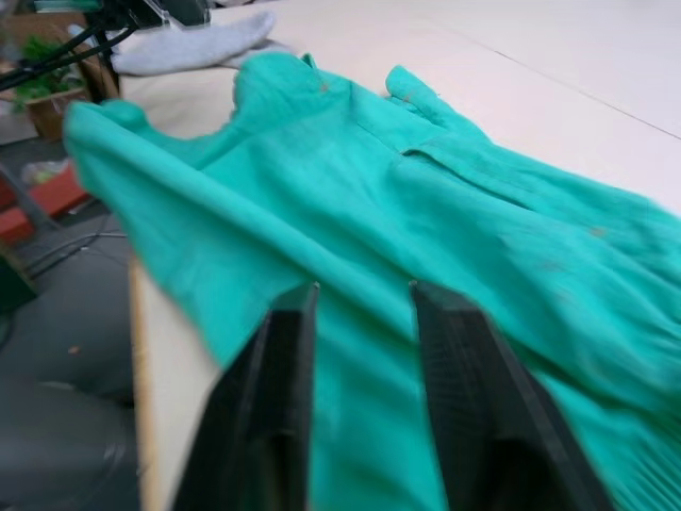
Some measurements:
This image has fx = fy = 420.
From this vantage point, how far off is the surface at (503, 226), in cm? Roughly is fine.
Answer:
~18 centimeters.
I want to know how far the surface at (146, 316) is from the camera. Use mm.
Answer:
~190 millimeters.
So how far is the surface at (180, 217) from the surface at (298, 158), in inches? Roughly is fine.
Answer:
~3 inches.
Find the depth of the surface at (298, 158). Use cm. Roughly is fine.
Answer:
~25 centimeters.
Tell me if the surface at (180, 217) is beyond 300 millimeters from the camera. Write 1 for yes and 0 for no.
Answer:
0
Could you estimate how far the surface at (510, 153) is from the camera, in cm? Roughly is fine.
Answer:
~25 centimeters.
